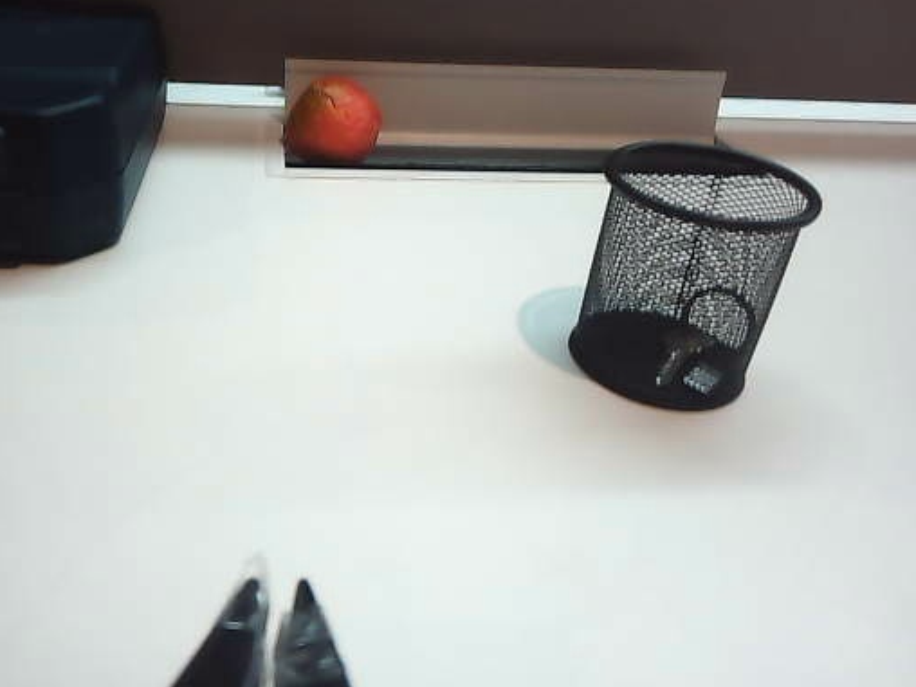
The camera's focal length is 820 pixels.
Relative to my fingers, the black basket seen at [689, 273] is on my right.
In this image, the depth of the black basket seen at [689, 273] is roughly 0.35 metres.
